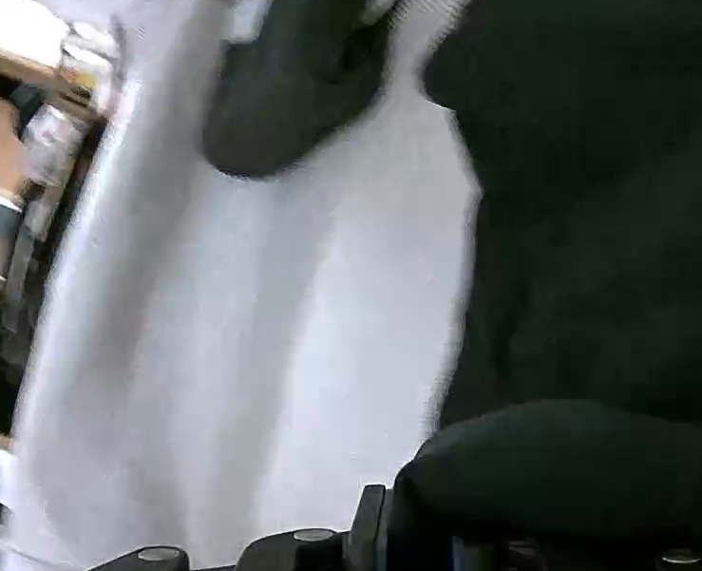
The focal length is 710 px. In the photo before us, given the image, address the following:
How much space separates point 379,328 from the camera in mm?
400

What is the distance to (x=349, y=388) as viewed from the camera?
410 mm

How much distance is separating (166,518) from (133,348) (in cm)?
15.9

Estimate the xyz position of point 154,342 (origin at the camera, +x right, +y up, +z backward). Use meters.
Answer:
(-0.181, -0.050, -0.628)

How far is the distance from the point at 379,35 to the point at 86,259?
0.333m

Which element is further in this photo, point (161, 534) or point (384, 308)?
point (161, 534)

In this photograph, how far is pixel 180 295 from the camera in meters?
0.640

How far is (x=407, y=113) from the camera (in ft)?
1.537

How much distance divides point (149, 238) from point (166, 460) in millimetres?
208

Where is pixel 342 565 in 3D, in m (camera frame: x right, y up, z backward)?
(-0.002, -0.041, -0.097)

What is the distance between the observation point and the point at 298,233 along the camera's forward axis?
1.906 feet

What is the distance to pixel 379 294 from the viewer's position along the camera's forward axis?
1.359 ft

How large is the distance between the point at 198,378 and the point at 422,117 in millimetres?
303

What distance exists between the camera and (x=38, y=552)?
556 mm

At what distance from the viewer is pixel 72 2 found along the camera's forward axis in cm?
87.5

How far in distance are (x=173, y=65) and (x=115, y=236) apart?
18.8 centimetres

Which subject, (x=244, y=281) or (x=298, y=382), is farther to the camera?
(x=244, y=281)

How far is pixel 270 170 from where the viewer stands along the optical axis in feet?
2.107

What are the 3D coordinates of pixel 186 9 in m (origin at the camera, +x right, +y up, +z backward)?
(-0.179, 0.295, -0.698)

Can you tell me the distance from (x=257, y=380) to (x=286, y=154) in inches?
7.87
